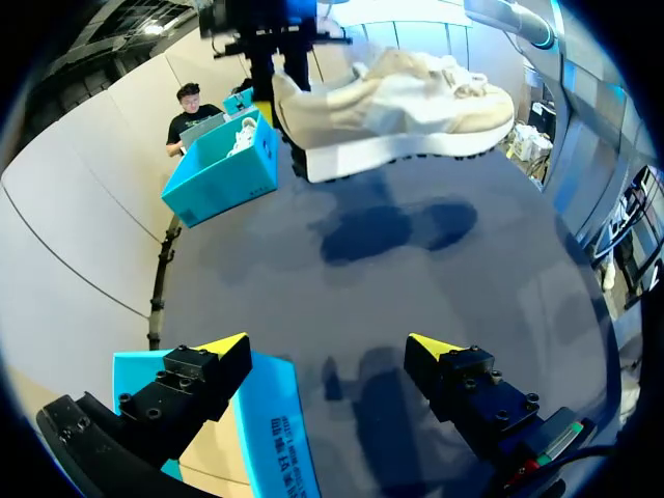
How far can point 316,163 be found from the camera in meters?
0.20

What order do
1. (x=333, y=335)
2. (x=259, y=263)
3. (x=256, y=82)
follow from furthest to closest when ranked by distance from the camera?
(x=259, y=263) → (x=333, y=335) → (x=256, y=82)

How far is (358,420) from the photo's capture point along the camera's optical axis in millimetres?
229

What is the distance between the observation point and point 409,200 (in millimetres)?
409

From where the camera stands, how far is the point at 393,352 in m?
0.27

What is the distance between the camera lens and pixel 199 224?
549mm

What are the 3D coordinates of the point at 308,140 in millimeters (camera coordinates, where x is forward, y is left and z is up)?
(185, 20, 106)

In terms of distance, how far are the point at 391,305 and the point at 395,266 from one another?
0.07m

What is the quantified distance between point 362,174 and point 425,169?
152 millimetres

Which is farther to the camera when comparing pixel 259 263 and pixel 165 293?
pixel 165 293

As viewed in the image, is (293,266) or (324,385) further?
(293,266)

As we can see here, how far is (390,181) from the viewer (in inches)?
17.77

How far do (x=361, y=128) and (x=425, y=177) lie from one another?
1.081 ft

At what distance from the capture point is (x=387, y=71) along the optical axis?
12.8 centimetres

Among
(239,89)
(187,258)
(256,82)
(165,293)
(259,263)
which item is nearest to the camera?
(256,82)

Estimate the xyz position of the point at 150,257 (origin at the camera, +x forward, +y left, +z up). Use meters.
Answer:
(1.539, 1.660, -0.033)

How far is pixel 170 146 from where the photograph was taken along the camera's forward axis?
135.2 cm

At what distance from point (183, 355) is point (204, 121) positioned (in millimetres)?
1683

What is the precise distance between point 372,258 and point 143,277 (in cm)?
196.1

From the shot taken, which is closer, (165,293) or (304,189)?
(304,189)

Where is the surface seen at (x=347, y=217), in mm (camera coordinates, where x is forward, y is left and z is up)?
(422, -33, 72)

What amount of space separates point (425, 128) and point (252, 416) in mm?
310

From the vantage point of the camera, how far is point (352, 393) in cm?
25.3
